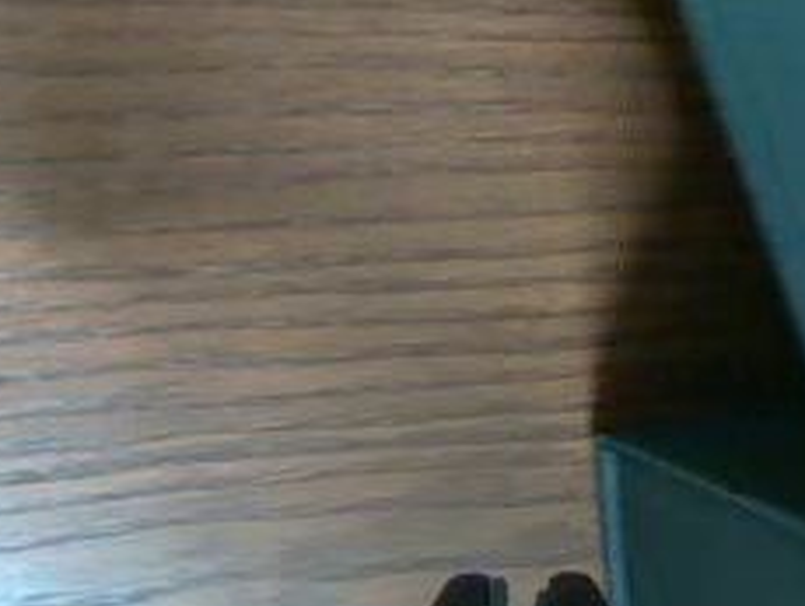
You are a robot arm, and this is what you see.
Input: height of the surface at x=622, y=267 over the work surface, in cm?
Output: 0.0 cm
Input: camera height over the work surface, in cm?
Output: 19.2 cm
